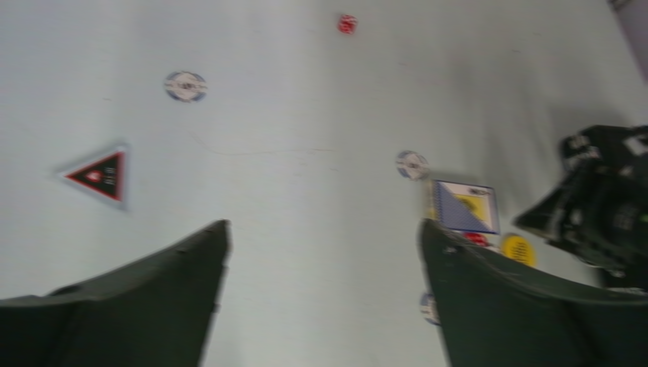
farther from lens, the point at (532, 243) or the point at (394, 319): the point at (532, 243)
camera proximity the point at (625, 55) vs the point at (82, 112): the point at (82, 112)
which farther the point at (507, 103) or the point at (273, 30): the point at (507, 103)
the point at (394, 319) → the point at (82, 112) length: 40.3 centimetres
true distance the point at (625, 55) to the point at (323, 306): 82.1 centimetres
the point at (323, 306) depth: 35.1 centimetres
